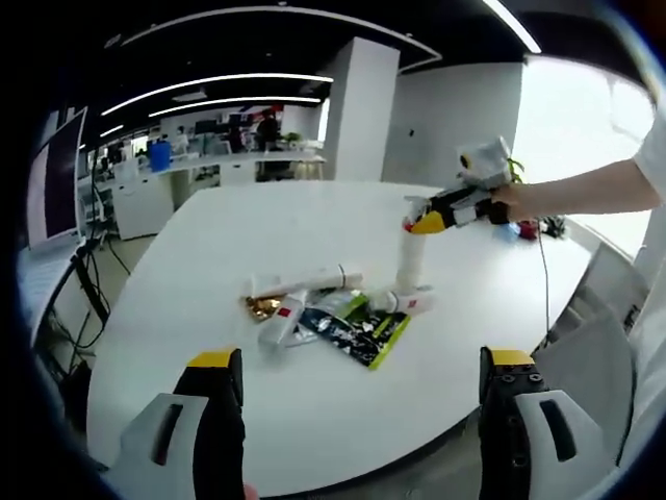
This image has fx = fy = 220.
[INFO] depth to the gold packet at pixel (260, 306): 30 centimeters
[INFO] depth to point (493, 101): 164 centimeters
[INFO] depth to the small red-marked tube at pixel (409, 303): 33 centimeters
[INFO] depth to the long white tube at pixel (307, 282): 34 centimeters
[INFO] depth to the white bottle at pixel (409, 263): 34 centimeters
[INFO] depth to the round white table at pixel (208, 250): 42 centimeters
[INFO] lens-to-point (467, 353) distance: 27 centimeters
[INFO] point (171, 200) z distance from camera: 186 centimeters
